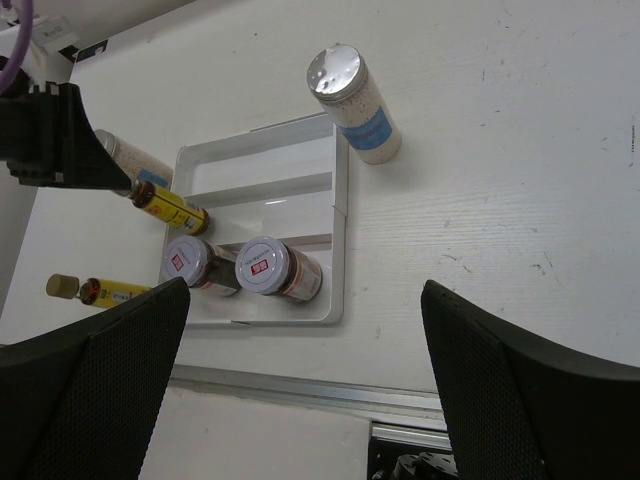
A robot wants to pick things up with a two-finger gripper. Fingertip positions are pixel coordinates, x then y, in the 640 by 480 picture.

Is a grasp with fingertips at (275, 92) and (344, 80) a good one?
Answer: No

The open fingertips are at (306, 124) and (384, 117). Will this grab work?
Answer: No

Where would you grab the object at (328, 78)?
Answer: [[313, 111], [378, 65]]

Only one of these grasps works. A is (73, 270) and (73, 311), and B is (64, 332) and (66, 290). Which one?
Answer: A

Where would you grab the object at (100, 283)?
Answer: [[72, 308], [83, 270]]

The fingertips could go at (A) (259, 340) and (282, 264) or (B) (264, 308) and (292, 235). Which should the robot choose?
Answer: B

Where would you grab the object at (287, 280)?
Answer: [[260, 304], [288, 236]]

